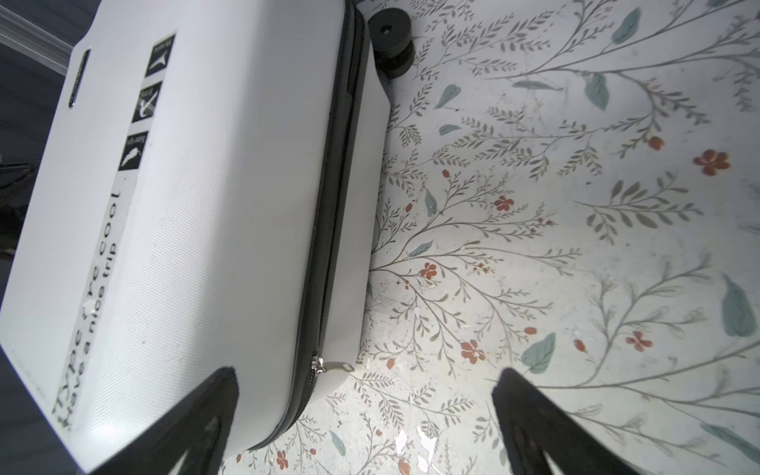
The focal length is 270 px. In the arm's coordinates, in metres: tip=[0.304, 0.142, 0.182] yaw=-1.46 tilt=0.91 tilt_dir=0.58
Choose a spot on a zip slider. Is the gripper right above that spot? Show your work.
Zip slider: pixel (320, 367)
Going straight down, the gripper lands at: (462, 347)
Gap right in the picture ≈ -0.078 m
Gap up in the picture ≈ -0.007 m
Picture right, in the arm's axes = (cos(yaw), sin(yaw)) = (cos(-1.46), sin(-1.46)) = (0.111, -0.994)
Picture up, in the arm's axes = (-sin(yaw), cos(yaw)) = (0.994, 0.111)
Move = gap right * picture right + gap up * picture up = -0.078 * (0.111, -0.994) + (-0.007) * (0.994, 0.111) = (-0.016, 0.077) m
Target = tip + move = (0.304, 0.142) + (-0.016, 0.077) = (0.288, 0.219) m
Distance to move = sqrt((-0.016)^2 + 0.077^2) = 0.079 m
Lined up (within 0.02 m)? 0.079 >= 0.02, so no
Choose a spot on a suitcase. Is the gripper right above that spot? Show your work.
Suitcase: pixel (191, 263)
Going straight down, the gripper lands at: (462, 347)
Gap right in the picture ≈ -0.080 m
Gap up in the picture ≈ 0.045 m
Picture right, in the arm's axes = (cos(yaw), sin(yaw)) = (cos(-1.46), sin(-1.46)) = (0.111, -0.994)
Picture up, in the arm's axes = (-sin(yaw), cos(yaw)) = (0.994, 0.111)
Move = gap right * picture right + gap up * picture up = -0.080 * (0.111, -0.994) + 0.045 * (0.994, 0.111) = (0.036, 0.085) m
Target = tip + move = (0.304, 0.142) + (0.036, 0.085) = (0.340, 0.227) m
Distance to move = sqrt(0.036^2 + 0.085^2) = 0.092 m
Lined up (within 0.02 m)? 0.092 >= 0.02, so no
